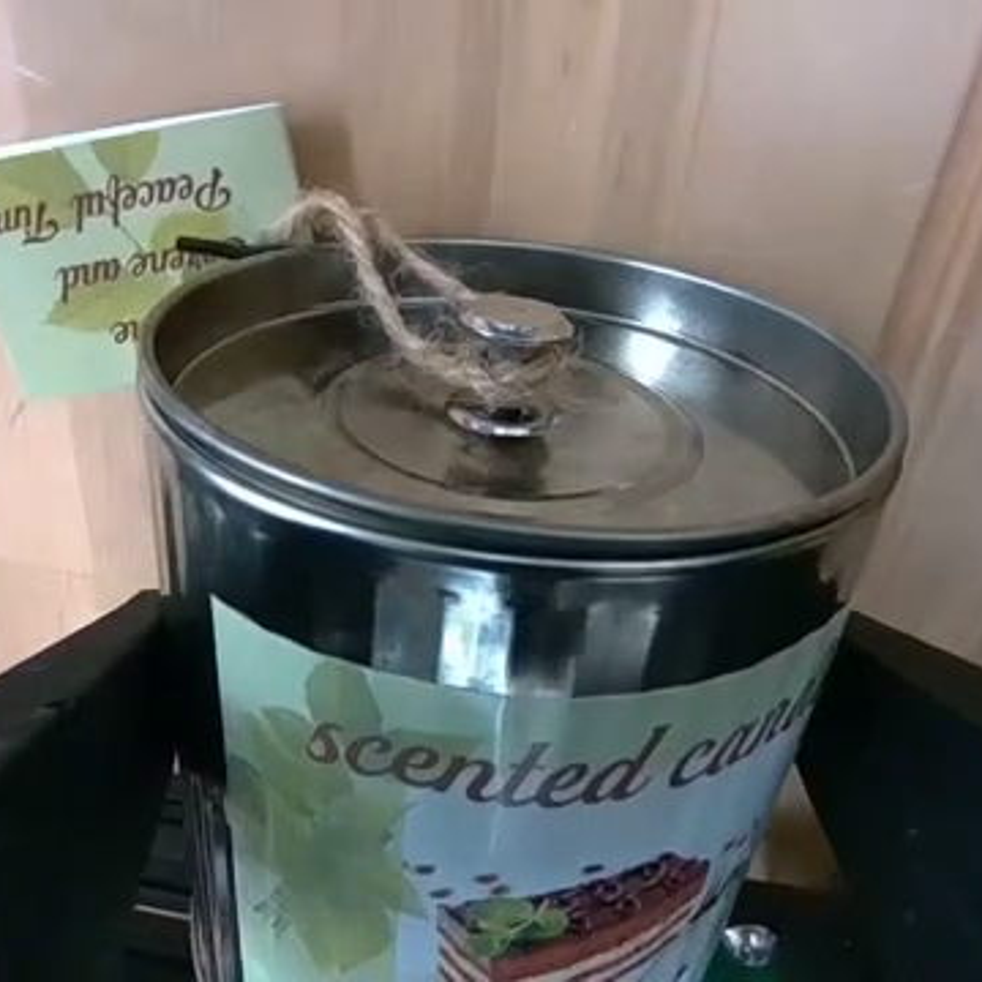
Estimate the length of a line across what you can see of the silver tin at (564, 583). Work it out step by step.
Actual size ~ 6.4 cm
Edge pixels: (172, 623), (864, 553)
Size in the image = sqrt((864 - 172)**2 + (623 - 553)**2) = 696 px
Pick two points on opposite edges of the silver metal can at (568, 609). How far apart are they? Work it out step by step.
Actual size ~ 6.2 cm
Edge pixels: (169, 612), (843, 607)
Size in the image = sqrt((843 - 169)**2 + (612 - 607)**2) = 674 px
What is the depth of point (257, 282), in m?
0.11
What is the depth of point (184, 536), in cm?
8.0
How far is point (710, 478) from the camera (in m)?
0.09
